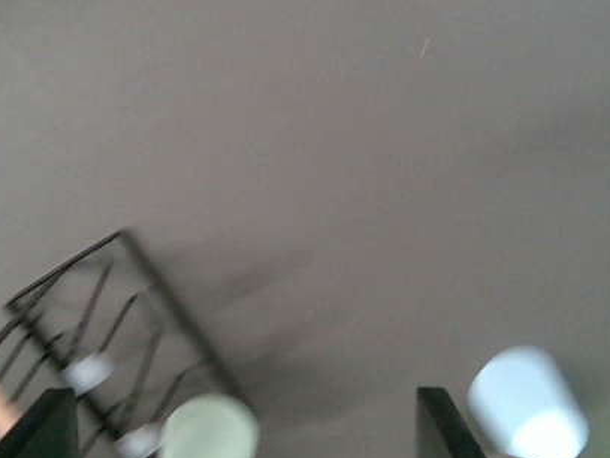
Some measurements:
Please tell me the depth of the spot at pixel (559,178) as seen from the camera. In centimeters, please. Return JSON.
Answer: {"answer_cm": 50.4}
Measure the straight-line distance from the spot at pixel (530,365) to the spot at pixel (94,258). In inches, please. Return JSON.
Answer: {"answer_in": 15.8}
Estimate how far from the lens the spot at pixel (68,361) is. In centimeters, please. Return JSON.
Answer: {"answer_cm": 53.4}
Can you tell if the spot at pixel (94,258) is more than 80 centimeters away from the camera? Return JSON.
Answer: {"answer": false}
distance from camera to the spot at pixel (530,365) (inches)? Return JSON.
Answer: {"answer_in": 21.2}
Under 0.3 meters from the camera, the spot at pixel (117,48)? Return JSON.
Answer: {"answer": false}
